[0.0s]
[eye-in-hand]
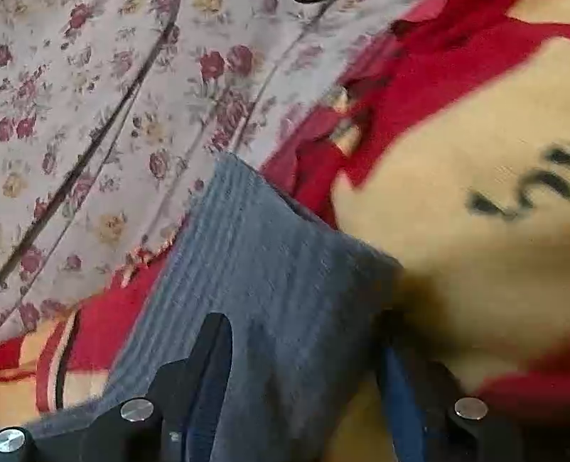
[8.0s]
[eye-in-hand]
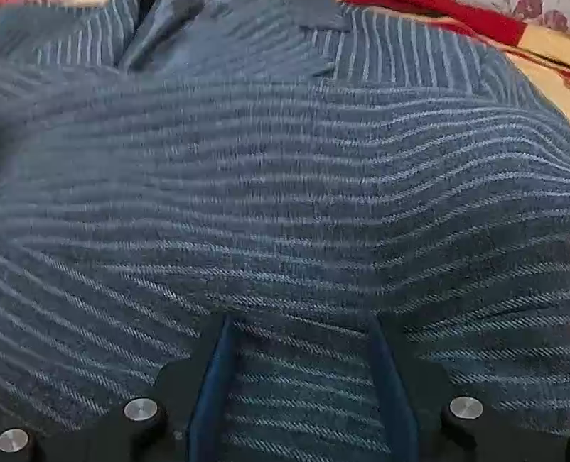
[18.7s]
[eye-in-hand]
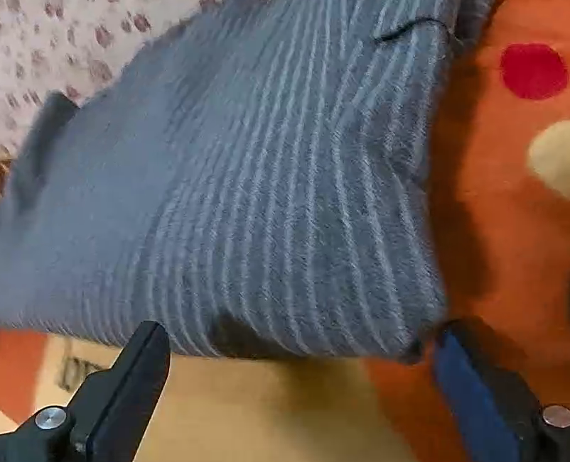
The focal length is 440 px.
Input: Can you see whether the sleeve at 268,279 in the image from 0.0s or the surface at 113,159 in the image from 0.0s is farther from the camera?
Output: That would be the surface at 113,159 in the image from 0.0s.
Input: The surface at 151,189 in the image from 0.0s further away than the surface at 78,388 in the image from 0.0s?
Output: Yes.
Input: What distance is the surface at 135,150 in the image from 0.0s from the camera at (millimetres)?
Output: The surface at 135,150 in the image from 0.0s sits about 322mm away.
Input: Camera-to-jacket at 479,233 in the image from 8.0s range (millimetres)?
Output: About 116mm from the camera.
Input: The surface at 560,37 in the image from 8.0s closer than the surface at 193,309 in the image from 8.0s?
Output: No.
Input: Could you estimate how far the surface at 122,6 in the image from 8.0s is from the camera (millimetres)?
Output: It's roughly 259mm from the lens.
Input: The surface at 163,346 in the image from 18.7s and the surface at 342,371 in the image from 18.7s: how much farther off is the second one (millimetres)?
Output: My estimate is 26mm.
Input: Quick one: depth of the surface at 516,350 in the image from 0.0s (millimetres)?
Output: It's 85mm away.
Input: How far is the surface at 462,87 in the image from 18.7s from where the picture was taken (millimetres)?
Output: Approximately 159mm.
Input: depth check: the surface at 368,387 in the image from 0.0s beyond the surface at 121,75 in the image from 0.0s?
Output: No.
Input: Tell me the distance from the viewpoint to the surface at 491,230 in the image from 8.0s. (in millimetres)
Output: Looks like 114mm.
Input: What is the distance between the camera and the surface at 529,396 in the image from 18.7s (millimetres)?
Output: Maybe 76mm.
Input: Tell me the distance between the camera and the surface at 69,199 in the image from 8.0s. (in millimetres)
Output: It's 150mm away.
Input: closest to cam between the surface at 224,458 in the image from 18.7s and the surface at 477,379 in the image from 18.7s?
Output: The surface at 477,379 in the image from 18.7s is in front.
